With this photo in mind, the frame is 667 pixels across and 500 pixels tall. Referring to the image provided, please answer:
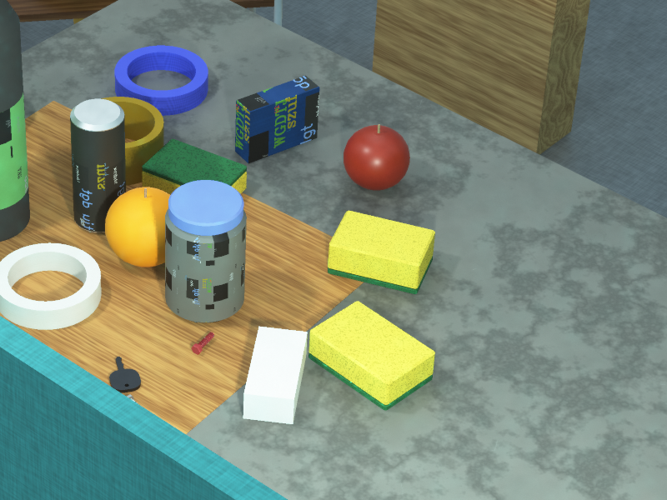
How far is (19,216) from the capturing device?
2090mm

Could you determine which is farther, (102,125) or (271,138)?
(271,138)

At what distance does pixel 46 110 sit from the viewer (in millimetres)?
2272

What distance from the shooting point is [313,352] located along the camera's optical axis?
196.4 centimetres

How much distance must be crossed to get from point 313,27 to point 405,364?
5.953ft

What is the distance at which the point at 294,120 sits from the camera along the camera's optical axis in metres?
2.219

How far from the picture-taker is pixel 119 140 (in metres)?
2.047

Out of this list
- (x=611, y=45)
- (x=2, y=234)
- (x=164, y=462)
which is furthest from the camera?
(x=611, y=45)

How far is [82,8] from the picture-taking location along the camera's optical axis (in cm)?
322.9

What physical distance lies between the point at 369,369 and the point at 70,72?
61.4cm

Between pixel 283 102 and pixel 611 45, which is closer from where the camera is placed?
pixel 283 102

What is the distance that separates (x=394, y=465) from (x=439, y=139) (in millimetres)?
509

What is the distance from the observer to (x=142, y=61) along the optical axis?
2.327 meters

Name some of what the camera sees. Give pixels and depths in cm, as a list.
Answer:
- bolt [202, 343]: 197.4 cm

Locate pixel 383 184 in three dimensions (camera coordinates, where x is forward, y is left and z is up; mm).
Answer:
(2160, -51, 68)

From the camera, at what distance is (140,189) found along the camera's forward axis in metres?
2.050

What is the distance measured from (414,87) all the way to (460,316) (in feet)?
4.903

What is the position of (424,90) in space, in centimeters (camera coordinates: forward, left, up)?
(347.8, -15.2, 26.6)
